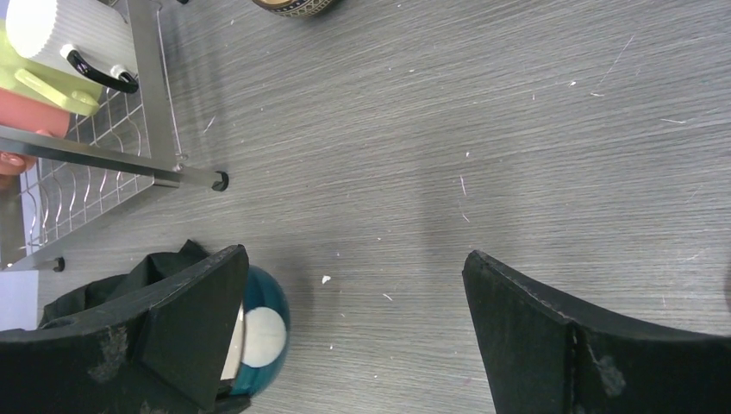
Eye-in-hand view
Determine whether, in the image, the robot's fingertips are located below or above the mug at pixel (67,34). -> In the image, the robot's fingertips are below the mug at pixel (67,34).
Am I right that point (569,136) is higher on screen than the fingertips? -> Yes.
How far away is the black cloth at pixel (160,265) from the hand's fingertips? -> The separation between the fingertips and the black cloth at pixel (160,265) measures 32.8 cm.
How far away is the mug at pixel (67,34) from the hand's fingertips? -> The separation between the fingertips and the mug at pixel (67,34) measures 41.2 cm.
